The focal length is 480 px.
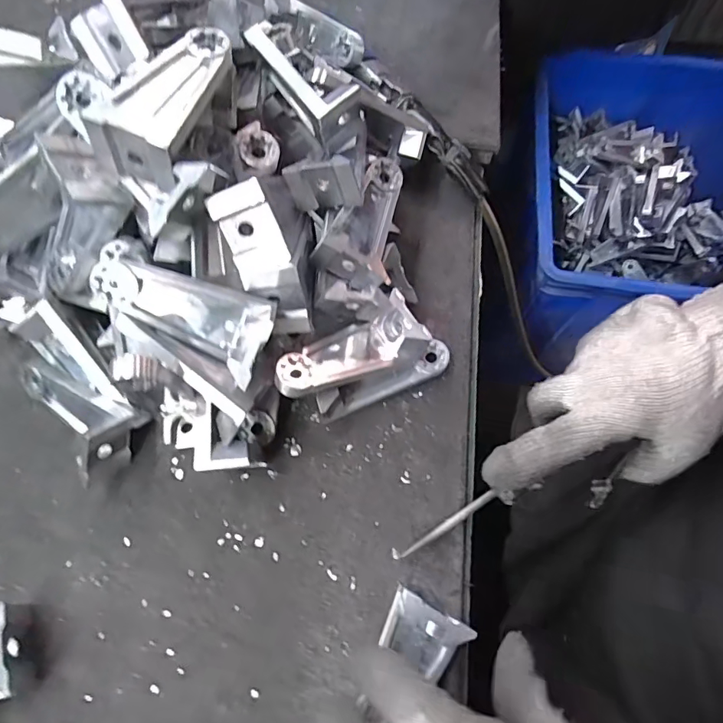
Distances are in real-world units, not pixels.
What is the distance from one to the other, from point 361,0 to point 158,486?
1.574 ft

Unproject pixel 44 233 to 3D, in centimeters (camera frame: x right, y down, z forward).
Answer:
(-20.3, -8.1, 30.4)

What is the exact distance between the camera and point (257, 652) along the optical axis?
0.907ft

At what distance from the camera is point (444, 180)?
15.37 inches

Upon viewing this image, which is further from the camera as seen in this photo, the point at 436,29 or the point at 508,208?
the point at 508,208

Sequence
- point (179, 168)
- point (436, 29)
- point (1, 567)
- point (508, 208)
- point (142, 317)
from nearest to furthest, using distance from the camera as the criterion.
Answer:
point (179, 168)
point (142, 317)
point (1, 567)
point (436, 29)
point (508, 208)

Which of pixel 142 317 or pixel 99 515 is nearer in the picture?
pixel 142 317

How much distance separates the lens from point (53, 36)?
1.228 ft

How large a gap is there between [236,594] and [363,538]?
3.27 inches

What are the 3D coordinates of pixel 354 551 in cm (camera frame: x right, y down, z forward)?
(-0.5, 11.8, 29.6)

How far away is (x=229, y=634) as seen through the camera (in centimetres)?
28.0

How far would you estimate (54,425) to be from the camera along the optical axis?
1.052ft

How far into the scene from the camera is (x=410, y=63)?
43.5 centimetres

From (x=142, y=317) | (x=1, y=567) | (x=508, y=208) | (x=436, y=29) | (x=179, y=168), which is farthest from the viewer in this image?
(x=508, y=208)

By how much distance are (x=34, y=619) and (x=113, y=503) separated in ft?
0.245

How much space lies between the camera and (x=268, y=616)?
28.3 centimetres

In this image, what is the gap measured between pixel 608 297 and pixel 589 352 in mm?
316

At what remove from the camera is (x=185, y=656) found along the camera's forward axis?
0.276 m

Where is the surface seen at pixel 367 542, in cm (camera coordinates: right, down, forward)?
(0.4, 11.3, 29.8)

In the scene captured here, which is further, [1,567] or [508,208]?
[508,208]

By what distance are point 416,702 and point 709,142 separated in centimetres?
93.8

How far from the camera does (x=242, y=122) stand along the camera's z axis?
0.998 feet

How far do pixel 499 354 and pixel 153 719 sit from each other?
1.875ft
